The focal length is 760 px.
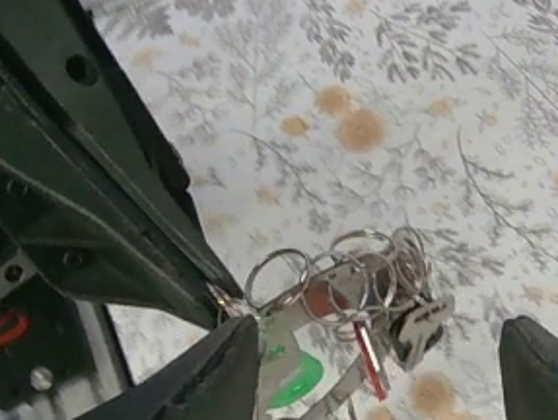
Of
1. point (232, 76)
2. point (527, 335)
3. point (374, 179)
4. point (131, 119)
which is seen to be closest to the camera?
point (527, 335)

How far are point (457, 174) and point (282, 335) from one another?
1.249 feet

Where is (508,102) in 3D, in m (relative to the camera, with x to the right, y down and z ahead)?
(0.183, -0.086, 0.593)

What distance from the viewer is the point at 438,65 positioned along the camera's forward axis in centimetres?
62.6

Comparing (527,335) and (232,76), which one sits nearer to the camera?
(527,335)

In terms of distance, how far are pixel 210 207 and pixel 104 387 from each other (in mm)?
155

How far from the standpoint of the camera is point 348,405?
50.1cm

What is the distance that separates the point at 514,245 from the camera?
1.739 feet

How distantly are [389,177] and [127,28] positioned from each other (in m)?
0.298

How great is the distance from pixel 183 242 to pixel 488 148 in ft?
1.354

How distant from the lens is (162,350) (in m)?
0.554

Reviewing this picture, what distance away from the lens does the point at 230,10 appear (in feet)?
2.320

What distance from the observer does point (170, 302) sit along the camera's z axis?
21.9 cm

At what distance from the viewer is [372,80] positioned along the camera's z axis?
2.075 feet

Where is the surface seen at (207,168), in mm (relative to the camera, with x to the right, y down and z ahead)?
(-56, -33, 624)

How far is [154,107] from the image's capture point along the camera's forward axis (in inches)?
26.32

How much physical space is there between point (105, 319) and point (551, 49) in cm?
41.1

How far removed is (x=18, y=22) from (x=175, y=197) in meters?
0.079

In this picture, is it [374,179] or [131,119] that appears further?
[374,179]

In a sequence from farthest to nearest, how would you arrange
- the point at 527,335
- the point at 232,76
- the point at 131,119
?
the point at 232,76 > the point at 131,119 > the point at 527,335

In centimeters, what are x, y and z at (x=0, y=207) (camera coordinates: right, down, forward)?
(-8.4, -0.1, 24.4)

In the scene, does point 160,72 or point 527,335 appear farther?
point 160,72

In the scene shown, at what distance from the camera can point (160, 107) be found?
66.7 centimetres
